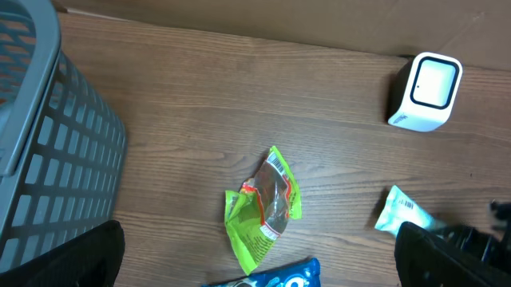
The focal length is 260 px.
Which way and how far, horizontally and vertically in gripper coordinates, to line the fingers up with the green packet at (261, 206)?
7 mm right, 195 mm down
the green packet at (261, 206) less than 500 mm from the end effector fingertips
yep
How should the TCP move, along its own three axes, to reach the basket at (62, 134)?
203 mm left, 36 mm down, 174 mm forward
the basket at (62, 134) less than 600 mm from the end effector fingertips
yep
